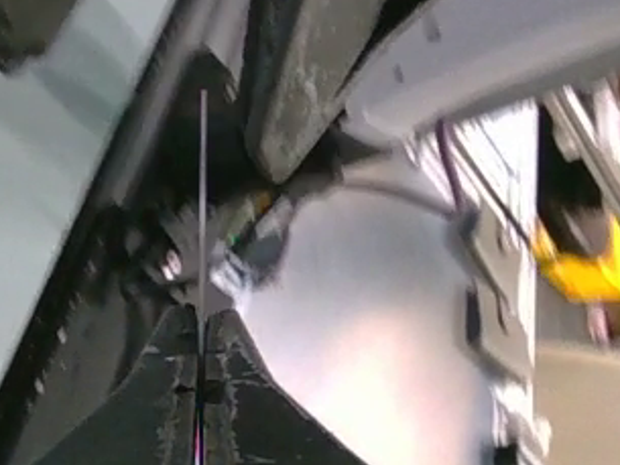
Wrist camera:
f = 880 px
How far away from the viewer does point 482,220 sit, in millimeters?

approx. 960 millimeters

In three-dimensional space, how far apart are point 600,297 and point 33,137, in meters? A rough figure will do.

approx. 3.29 meters

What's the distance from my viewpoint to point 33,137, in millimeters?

approx. 494 millimeters

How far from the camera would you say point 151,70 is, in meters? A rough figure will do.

approx. 0.60 meters

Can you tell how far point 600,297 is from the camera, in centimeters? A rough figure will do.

approx. 351 centimeters

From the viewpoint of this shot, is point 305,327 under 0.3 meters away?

no

